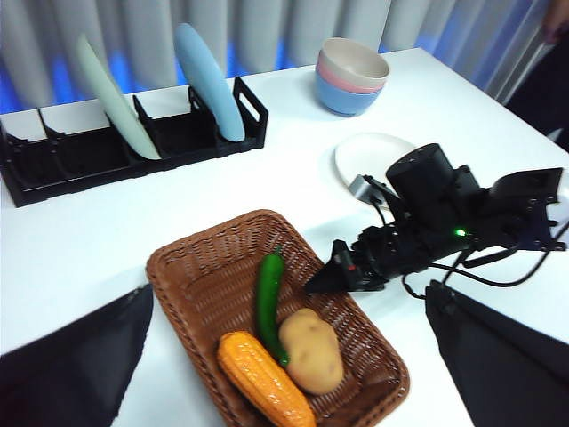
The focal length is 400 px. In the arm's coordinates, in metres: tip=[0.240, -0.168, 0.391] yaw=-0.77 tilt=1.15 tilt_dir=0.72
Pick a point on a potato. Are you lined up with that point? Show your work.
Potato: at (311, 350)
Spot straight below the gripper: below the picture
Offset right in the picture ≈ 0.073 m
Offset up in the picture ≈ 0.132 m
Picture right, in the arm's axes = (cos(yaw), sin(yaw)) = (cos(-0.77), sin(-0.77)) = (0.718, -0.696)
Picture up, in the arm's axes = (-sin(yaw), cos(yaw)) = (0.696, 0.718)
Move = offset right · picture right + offset up · picture up = 0.073 · (0.718, -0.696) + 0.132 · (0.696, 0.718) = (0.144, 0.044) m
New position = tip + move = (0.240, -0.168) + (0.144, 0.044) = (0.384, -0.124) m
Distance to move = √(0.144² + 0.044²) = 0.151 m
Lined up (within 0.02 m)? 0.151 ≥ 0.02, so no
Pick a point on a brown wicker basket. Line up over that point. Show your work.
Brown wicker basket: at (182, 268)
Spot straight below the gripper: below the picture
Offset right in the picture ≈ -0.086 m
Offset up in the picture ≈ 0.245 m
Picture right, in the arm's axes = (cos(yaw), sin(yaw)) = (cos(-0.77), sin(-0.77)) = (0.718, -0.696)
Picture up, in the arm's axes = (-sin(yaw), cos(yaw)) = (0.696, 0.718)
Move = offset right · picture right + offset up · picture up = -0.086 · (0.718, -0.696) + 0.245 · (0.696, 0.718) = (0.109, 0.236) m
New position = tip + move = (0.240, -0.168) + (0.109, 0.236) = (0.349, 0.068) m
Distance to move = √(0.109² + 0.236²) = 0.260 m
Lined up to begin with (within 0.02 m)? 0.260 ≥ 0.02, so no
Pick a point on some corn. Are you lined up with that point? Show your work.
Corn: at (264, 382)
Spot straight below the gripper: below the picture
Offset right in the picture ≈ 0.024 m
Offset up in the picture ≈ 0.097 m
Picture right, in the arm's axes = (cos(yaw), sin(yaw)) = (cos(-0.77), sin(-0.77)) = (0.718, -0.696)
Picture up, in the arm's axes = (-sin(yaw), cos(yaw)) = (0.696, 0.718)
Move = offset right · picture right + offset up · picture up = 0.024 · (0.718, -0.696) + 0.097 · (0.696, 0.718) = (0.085, 0.053) m
New position = tip + move = (0.240, -0.168) + (0.085, 0.053) = (0.325, -0.115) m
Distance to move = √(0.085² + 0.053²) = 0.100 m
Lined up (within 0.02 m)? 0.100 ≥ 0.02, so no
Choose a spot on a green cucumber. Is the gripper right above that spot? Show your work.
Green cucumber: at (268, 298)
Spot straight below the gripper: below the picture
Offset right in the picture ≈ 0.027 m
Offset up in the picture ≈ 0.211 m
Picture right, in the arm's axes = (cos(yaw), sin(yaw)) = (cos(-0.77), sin(-0.77)) = (0.718, -0.696)
Picture up, in the arm's axes = (-sin(yaw), cos(yaw)) = (0.696, 0.718)
Move = offset right · picture right + offset up · picture up = 0.027 · (0.718, -0.696) + 0.211 · (0.696, 0.718) = (0.166, 0.133) m
New position = tip + move = (0.240, -0.168) + (0.166, 0.133) = (0.406, -0.035) m
Distance to move = √(0.166² + 0.133²) = 0.213 m
Lined up (within 0.02 m)? 0.213 ≥ 0.02, so no
